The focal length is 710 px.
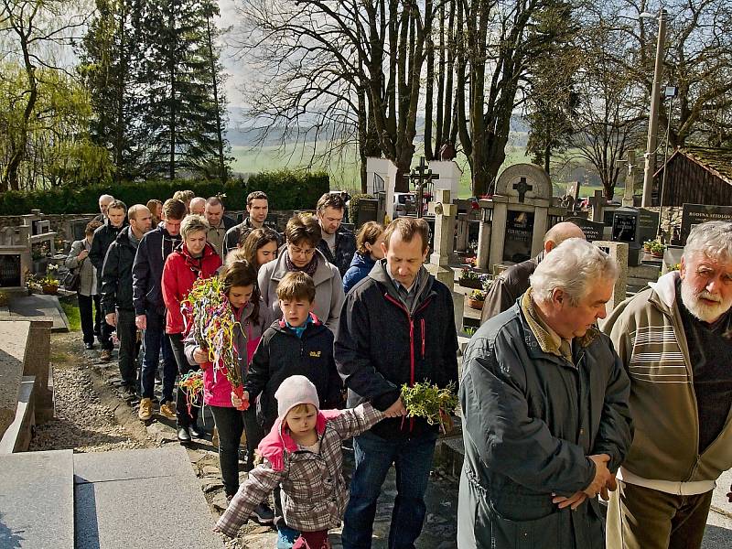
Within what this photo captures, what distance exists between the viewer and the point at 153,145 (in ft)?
112

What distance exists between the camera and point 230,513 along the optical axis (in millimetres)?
3229

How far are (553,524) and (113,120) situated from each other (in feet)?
109

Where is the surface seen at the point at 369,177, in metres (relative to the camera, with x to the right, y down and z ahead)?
(0.11, -3.42, 25.19)

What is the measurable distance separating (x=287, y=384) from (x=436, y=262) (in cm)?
941

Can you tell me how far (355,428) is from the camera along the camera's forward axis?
3473 mm

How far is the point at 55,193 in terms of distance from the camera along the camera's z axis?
75.7 feet

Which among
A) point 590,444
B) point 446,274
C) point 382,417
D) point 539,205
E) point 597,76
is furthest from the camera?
point 597,76

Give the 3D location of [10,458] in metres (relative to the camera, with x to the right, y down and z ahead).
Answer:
(-1.99, 1.03, 3.98)

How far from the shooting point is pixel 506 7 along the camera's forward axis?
26344mm

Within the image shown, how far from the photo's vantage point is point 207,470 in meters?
5.01

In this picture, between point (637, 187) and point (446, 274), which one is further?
point (637, 187)

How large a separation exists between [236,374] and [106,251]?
388cm

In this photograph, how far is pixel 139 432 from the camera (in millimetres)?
5996

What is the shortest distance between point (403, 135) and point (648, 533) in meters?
24.5

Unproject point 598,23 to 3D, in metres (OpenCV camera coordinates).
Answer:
(8.53, -9.20, 26.08)

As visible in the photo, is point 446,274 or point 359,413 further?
point 446,274

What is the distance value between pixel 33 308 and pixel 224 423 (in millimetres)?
7568

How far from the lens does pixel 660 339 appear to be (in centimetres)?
294

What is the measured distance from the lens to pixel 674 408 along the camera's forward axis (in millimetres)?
2916

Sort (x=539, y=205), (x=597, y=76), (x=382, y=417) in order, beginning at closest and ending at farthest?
1. (x=382, y=417)
2. (x=539, y=205)
3. (x=597, y=76)

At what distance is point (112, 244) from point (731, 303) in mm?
5457

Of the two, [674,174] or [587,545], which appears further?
[674,174]
